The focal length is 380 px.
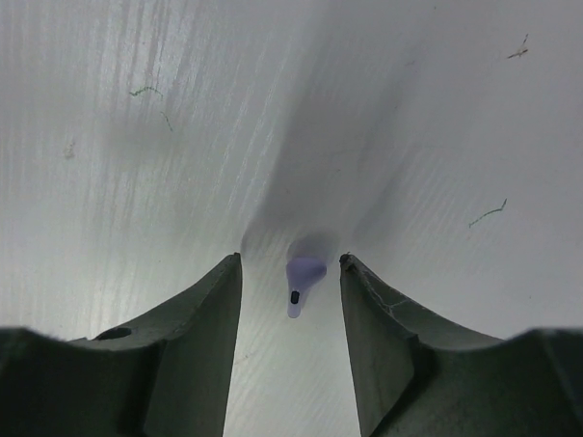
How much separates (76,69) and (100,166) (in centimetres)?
3.4

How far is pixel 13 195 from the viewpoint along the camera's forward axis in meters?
0.146

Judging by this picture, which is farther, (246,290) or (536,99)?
(246,290)

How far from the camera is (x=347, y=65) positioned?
0.403 ft

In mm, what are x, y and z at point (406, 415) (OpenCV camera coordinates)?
(21, 36, 67)

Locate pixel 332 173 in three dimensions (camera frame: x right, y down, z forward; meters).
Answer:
(0.015, -0.017, 0.140)

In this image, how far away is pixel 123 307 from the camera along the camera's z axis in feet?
0.561

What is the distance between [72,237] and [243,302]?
7.6cm

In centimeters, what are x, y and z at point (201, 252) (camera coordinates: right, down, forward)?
(-3.7, 1.4, 15.7)

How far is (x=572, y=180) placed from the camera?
14.0 centimetres

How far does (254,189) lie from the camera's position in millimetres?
144

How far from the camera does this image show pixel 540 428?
0.034 meters

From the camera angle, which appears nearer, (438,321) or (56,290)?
(438,321)

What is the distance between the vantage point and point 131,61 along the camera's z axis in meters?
0.123

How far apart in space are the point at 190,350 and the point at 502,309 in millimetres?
151

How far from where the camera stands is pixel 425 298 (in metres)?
0.167

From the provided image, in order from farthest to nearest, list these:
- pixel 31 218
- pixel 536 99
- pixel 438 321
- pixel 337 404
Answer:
pixel 337 404 → pixel 31 218 → pixel 536 99 → pixel 438 321

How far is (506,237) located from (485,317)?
43 millimetres

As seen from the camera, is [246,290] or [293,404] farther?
[293,404]

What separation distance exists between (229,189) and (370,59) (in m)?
0.068

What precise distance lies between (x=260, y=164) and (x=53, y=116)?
74 millimetres

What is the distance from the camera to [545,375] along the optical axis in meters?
0.033

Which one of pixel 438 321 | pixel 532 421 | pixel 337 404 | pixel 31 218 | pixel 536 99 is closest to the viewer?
pixel 532 421
